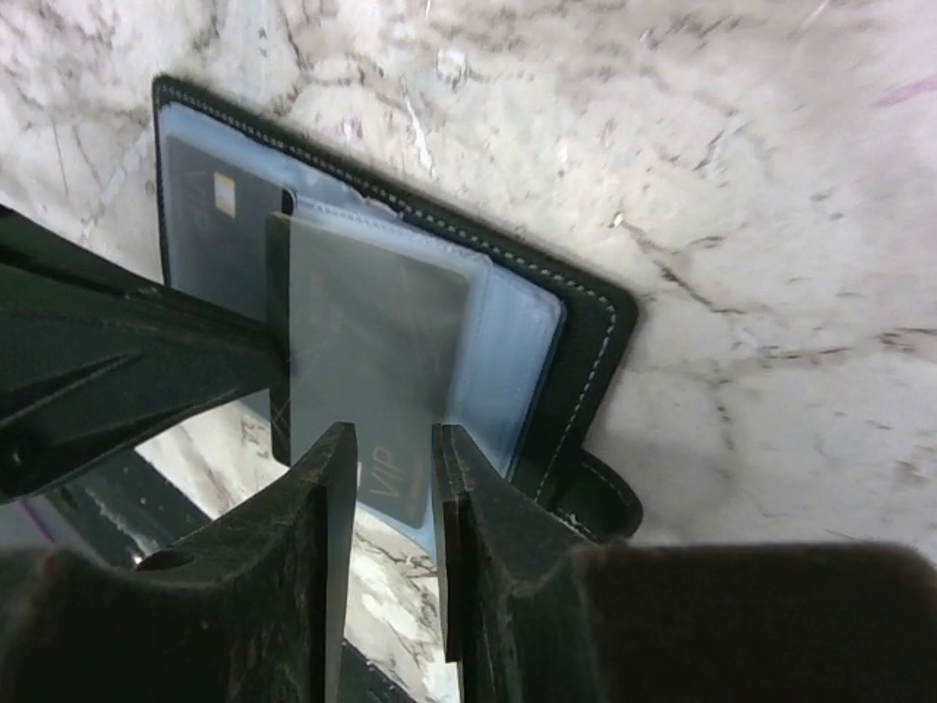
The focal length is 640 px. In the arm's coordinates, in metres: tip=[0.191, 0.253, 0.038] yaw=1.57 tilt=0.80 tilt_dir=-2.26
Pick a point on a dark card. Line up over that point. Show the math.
Dark card: at (371, 306)
Spot straight below the gripper: (440, 406)
Offset right in the image ≈ -0.021 m
Offset up in the image ≈ 0.023 m
Image right, in the arm's axes = (cos(yaw), sin(yaw)) = (cos(1.57), sin(1.57)) = (0.001, 1.000)
Image up, in the arm's axes = (-sin(yaw), cos(yaw)) = (-1.000, 0.001)
Move = offset right · image right + offset up · image up = -0.021 · (0.001, 1.000) + 0.023 · (-1.000, 0.001) = (-0.023, -0.021) m
Goal = tip + move = (0.191, 0.253) + (-0.023, -0.021) = (0.168, 0.232) m
Length of the move = √((-0.023)² + (-0.021)²) = 0.031 m
Lined up before moving (within 0.02 m)? 0.031 ≥ 0.02, so no
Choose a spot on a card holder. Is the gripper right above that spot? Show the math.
Card holder: at (555, 475)
Spot straight below the gripper: (440, 406)
Offset right in the image ≈ 0.031 m
Offset up in the image ≈ -0.010 m
Image right, in the arm's axes = (cos(yaw), sin(yaw)) = (cos(1.57), sin(1.57)) = (0.001, 1.000)
Image up, in the arm's axes = (-sin(yaw), cos(yaw)) = (-1.000, 0.001)
Move = offset right · image right + offset up · image up = 0.031 · (0.001, 1.000) + (-0.010) · (-1.000, 0.001) = (0.010, 0.031) m
Goal = tip + move = (0.191, 0.253) + (0.010, 0.031) = (0.201, 0.284) m
Length of the move = √(0.010² + 0.031²) = 0.033 m
Lined up (within 0.02 m)? 0.033 ≥ 0.02, so no
